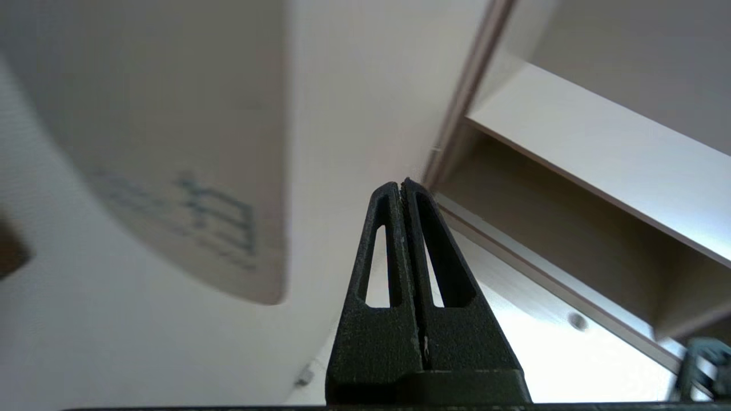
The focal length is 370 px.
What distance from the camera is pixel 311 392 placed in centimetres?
92.1

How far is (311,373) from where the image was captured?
36.61 inches
